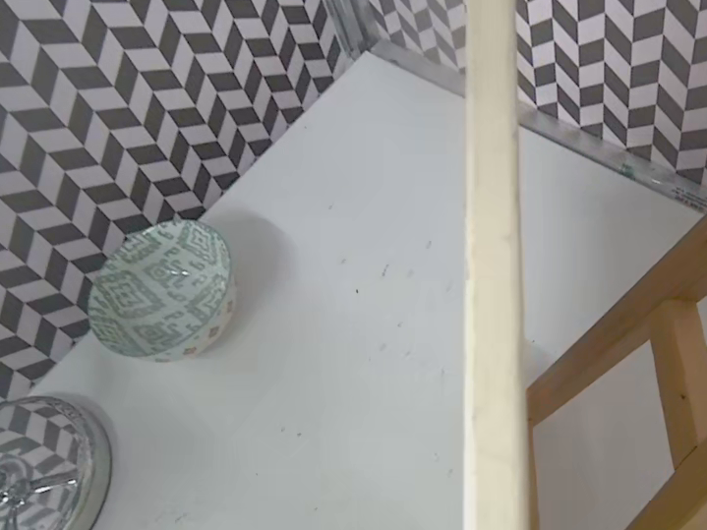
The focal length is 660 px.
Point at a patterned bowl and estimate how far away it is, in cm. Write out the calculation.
Position in the image: (162, 300)
Endpoints: (89, 304), (233, 281)
Apparent size = sqrt((233 - 89)^2 + (304 - 281)^2) = 146 px
Actual size: about 11.2 cm
Distance = focal length * actual size / apparent size = 660 * 11.2 / 146 = 50.6 cm
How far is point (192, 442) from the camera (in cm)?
51.8
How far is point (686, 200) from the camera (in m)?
0.53
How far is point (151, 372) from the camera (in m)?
0.56
